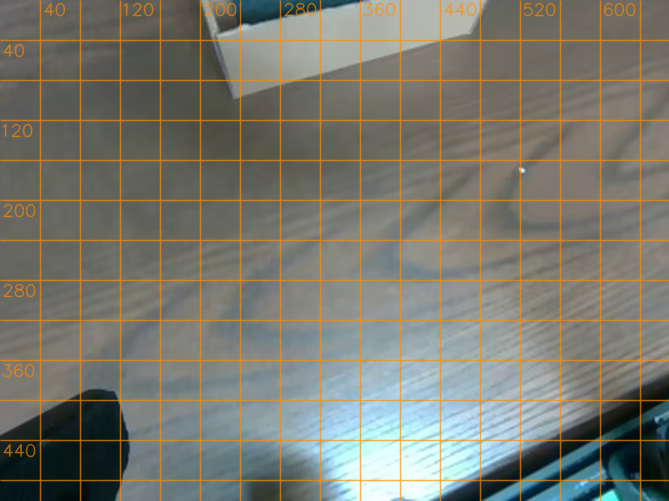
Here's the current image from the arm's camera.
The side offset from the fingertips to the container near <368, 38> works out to 15 millimeters to the left.
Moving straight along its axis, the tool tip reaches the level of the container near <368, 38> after 349 millimeters.
